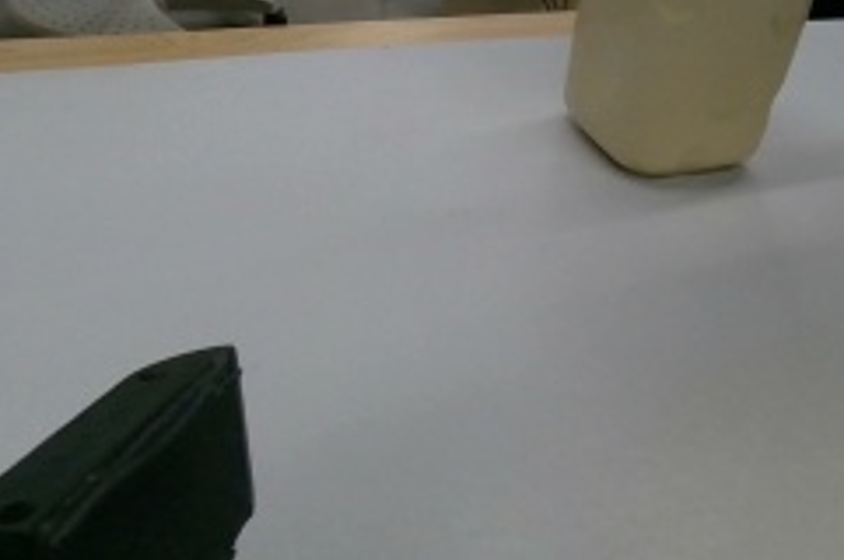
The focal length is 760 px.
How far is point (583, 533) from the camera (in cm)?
20.6
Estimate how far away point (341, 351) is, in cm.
24.8
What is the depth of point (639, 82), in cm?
32.6
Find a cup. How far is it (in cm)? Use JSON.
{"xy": [691, 33], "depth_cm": 30.8}
